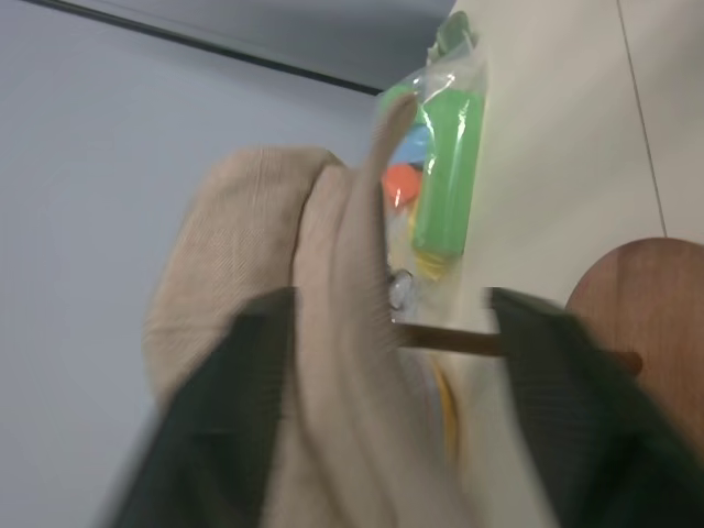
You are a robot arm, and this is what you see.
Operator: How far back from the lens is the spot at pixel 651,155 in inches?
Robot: 10.6
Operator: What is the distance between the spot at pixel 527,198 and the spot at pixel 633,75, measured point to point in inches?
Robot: 5.1
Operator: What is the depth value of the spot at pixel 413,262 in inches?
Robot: 21.4
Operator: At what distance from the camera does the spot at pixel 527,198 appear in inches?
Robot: 15.8
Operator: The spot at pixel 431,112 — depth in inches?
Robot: 21.1
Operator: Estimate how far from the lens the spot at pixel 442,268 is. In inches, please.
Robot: 21.0
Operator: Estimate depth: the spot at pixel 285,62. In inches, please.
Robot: 38.1
